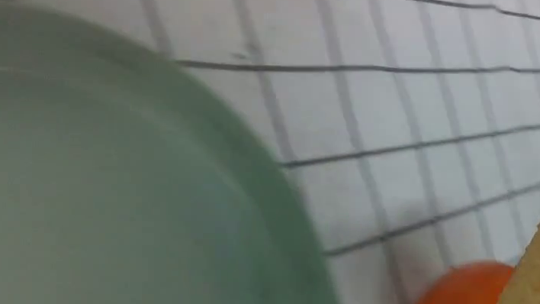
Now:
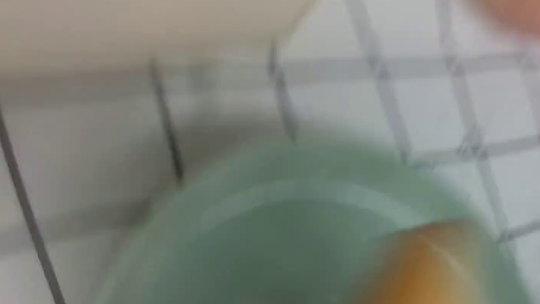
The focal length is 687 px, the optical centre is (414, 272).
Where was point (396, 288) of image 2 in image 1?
moved
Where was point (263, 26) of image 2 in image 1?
out of view
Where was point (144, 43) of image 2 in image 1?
out of view
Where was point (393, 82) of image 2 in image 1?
out of view
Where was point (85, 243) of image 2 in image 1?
out of view
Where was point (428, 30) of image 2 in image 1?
out of view
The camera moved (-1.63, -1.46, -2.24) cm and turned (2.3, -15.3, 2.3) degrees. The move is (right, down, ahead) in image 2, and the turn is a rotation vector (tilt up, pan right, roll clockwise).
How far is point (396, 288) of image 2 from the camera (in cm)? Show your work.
In image 1: it moved, so can't triangulate
Depth by eye ≈ 20.4 cm
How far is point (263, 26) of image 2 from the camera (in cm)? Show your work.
In image 1: out of view, so can't triangulate
Depth by eye ≈ 20.0 cm
